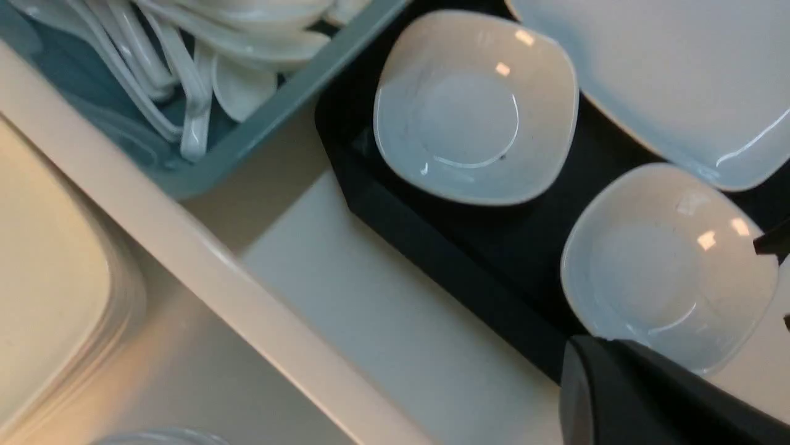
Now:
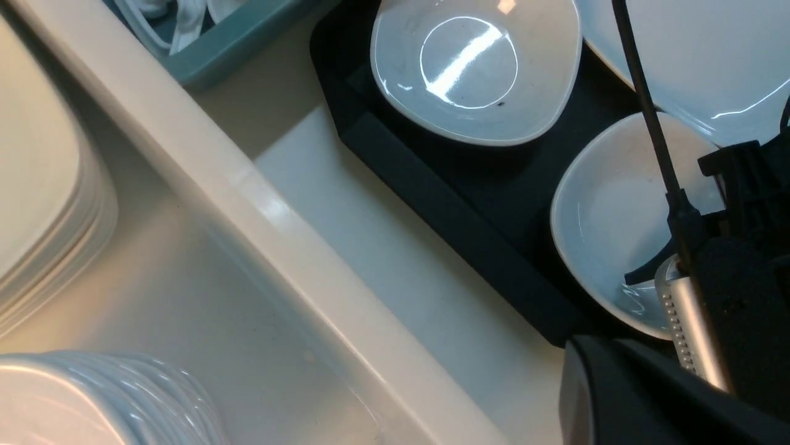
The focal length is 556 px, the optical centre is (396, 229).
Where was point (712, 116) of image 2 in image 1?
[716, 161]
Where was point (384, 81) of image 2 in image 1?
[387, 150]
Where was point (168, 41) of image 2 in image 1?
[178, 125]
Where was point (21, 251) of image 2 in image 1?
[64, 361]
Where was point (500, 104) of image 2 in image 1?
[501, 157]
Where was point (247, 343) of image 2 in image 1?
[273, 408]
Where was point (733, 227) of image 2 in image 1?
moved
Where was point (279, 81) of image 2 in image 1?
[288, 151]
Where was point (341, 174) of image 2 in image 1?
[352, 238]
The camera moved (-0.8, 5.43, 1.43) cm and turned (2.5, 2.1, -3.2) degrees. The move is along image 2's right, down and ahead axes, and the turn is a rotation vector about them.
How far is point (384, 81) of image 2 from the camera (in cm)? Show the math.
In image 1: (387, 150)
Lens distortion: small
Corrected for the turn = (387, 150) rotated by (-2.5, -2.1, 3.2) degrees = (370, 174)
Disparity in y = 174 - 81 = 93 px
Pixels from centre = 174 - 229 = -55 px
Depth = (focal length · move down - pixels from centre · move ahead) / disparity = (556 · 5.43 - (-55) · 1.43) / 93 = (3019.08 - (-78.65)) / 93 = 3097.73 / 93 = 33.3 cm
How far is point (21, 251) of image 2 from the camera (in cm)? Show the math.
In image 1: (64, 361)
Lens distortion: small
Corrected for the turn = (64, 361) rotated by (-2.5, -2.1, 3.2) degrees = (24, 370)
Disparity in y = 370 - 251 = 119 px
Pixels from centre = 370 - 229 = 141 px
Depth = (focal length · move down - pixels from centre · move ahead) / disparity = (556 · 5.43 - 141 · 1.43) / 119 = (3019.08 - 201.63) / 119 = 2817.45 / 119 = 23.7 cm
